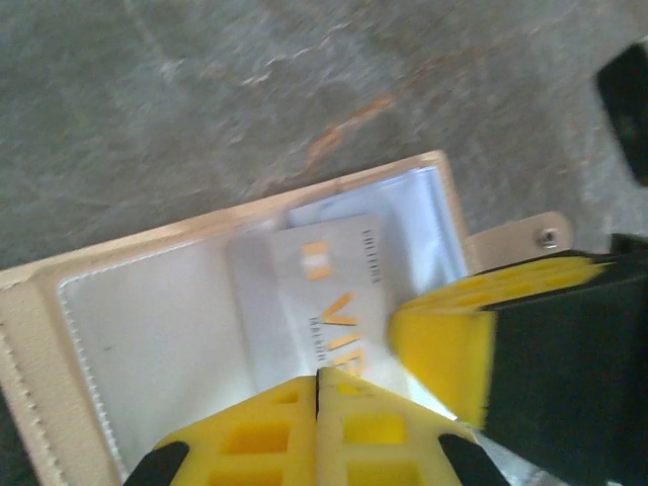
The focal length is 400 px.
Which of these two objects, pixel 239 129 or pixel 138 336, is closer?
pixel 138 336

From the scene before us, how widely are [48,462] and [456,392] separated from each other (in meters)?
0.10

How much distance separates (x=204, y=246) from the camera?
0.11 metres

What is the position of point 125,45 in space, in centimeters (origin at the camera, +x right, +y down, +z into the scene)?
(-5.1, -5.2, 10.3)

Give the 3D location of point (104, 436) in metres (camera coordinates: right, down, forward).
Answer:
(-0.047, 0.043, 0.087)

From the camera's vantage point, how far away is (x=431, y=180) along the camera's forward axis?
0.16m

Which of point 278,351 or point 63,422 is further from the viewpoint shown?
point 278,351

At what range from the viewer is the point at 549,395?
10.1 cm

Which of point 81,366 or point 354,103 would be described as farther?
point 354,103

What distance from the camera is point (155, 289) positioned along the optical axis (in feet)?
0.32

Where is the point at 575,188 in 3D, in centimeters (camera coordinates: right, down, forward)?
(17.3, -3.7, 26.6)

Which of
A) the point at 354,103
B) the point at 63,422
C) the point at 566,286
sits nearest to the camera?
the point at 63,422

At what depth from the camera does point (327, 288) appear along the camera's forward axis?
0.412ft

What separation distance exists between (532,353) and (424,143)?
0.337 ft

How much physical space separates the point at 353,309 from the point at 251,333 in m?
0.04

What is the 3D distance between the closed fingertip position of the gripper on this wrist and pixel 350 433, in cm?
2.7

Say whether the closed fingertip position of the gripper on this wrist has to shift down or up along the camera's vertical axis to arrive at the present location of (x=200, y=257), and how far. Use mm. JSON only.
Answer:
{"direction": "up", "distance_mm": 31}

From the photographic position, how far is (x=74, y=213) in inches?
3.63

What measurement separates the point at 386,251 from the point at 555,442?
73 mm

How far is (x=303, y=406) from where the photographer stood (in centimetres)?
7.3

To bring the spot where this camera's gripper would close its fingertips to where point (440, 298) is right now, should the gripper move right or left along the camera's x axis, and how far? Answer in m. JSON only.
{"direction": "right", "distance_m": 0.039}

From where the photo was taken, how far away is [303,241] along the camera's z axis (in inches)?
4.84

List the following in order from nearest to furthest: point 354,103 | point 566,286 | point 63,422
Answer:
1. point 63,422
2. point 566,286
3. point 354,103

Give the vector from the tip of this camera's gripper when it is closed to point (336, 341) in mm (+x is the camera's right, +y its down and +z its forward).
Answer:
(4, -4, 32)

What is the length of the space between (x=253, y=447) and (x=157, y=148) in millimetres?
77

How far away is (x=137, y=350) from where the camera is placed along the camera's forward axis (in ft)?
0.31
